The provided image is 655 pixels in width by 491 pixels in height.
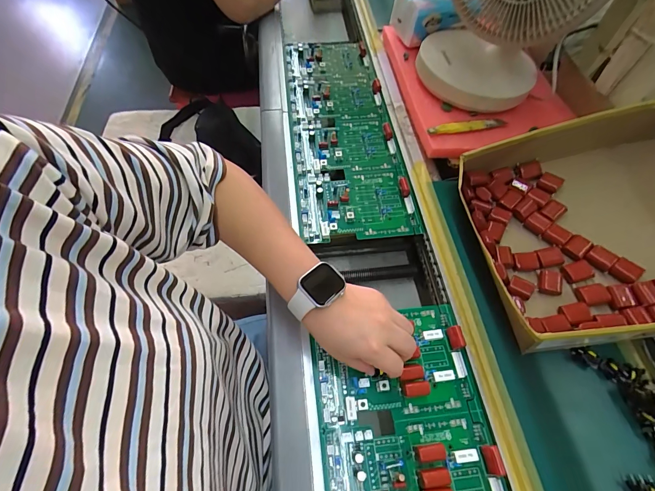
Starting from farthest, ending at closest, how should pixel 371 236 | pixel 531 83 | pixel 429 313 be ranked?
pixel 531 83 → pixel 371 236 → pixel 429 313

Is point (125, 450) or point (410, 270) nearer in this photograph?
point (125, 450)

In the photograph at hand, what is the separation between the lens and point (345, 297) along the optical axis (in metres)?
0.321

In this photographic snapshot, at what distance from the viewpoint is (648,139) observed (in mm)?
441

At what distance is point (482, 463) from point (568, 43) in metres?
0.850

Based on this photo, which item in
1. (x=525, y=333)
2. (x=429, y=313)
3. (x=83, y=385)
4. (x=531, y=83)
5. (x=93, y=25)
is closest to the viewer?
(x=83, y=385)

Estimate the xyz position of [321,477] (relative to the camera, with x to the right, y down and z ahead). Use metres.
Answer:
(-0.006, 0.225, 0.321)

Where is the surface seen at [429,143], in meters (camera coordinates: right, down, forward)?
(0.154, -0.154, 0.501)

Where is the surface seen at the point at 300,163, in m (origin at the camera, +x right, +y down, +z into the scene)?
(-0.041, -0.129, 0.521)

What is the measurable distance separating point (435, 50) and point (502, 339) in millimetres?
479

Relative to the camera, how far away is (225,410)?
0.978ft

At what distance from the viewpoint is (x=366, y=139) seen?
1.826ft

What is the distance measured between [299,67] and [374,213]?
1.143ft

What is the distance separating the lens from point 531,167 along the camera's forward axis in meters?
0.467

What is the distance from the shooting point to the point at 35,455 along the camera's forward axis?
0.537 ft

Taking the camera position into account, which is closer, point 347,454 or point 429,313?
point 347,454

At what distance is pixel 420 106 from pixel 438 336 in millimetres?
376

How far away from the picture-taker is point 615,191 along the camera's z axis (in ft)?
1.664

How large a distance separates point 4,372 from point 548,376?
0.474m

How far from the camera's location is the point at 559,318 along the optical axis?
379mm

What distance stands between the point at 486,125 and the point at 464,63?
0.412ft

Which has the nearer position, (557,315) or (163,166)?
(163,166)

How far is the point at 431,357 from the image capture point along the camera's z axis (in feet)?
1.266
